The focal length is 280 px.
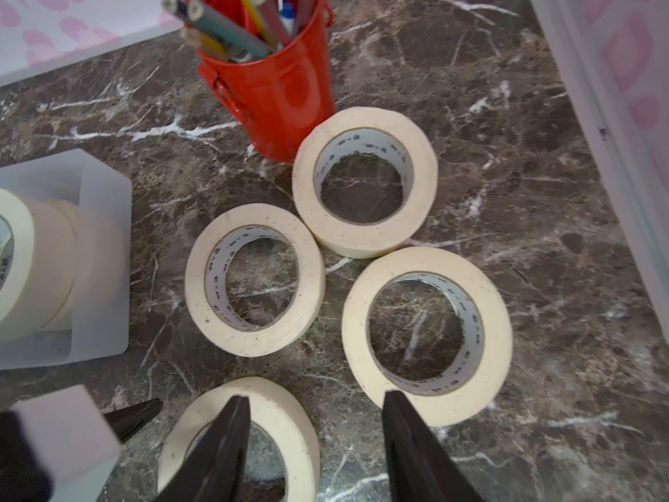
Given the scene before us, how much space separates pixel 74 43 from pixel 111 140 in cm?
16.6

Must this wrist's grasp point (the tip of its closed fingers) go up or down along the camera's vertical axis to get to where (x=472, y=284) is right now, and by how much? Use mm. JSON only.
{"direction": "up", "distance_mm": 28}

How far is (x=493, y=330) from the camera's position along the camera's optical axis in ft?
0.667

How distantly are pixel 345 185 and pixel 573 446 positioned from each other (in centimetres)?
25.5

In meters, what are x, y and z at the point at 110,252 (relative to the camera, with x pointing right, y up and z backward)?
(-0.208, -0.001, -0.242)

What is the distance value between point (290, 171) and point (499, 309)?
204 millimetres

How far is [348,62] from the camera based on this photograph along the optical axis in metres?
0.294

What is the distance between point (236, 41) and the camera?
0.463ft

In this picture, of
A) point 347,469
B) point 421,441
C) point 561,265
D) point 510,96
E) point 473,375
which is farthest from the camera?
point 510,96

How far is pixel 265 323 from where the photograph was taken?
248 mm

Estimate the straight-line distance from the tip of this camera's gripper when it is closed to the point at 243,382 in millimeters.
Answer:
141

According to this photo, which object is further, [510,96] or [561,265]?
[510,96]

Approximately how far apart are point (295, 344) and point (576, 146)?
0.956 ft

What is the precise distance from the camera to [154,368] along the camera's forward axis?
24.6 centimetres

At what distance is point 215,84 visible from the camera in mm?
184

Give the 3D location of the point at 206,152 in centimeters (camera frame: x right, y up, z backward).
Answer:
(-13.5, 9.6, -28.5)

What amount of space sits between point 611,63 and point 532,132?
0.518 ft

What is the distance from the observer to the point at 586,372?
0.752 feet

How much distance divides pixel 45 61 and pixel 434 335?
545 millimetres

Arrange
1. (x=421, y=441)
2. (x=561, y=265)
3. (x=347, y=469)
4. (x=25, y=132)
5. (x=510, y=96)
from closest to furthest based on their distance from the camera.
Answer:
(x=421, y=441) → (x=347, y=469) → (x=561, y=265) → (x=510, y=96) → (x=25, y=132)

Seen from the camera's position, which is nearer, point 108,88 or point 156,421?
point 156,421

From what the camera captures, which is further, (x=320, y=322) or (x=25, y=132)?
(x=25, y=132)

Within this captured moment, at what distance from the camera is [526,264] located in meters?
0.246

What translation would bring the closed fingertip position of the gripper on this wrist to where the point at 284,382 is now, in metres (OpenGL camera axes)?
(-0.036, -0.055, -0.143)

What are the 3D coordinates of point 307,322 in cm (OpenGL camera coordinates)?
(-2.2, -5.0, -21.2)

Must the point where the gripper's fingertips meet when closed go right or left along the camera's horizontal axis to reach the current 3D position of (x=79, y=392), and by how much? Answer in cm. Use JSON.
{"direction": "left", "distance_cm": 7.3}

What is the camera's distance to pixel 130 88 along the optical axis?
308 mm
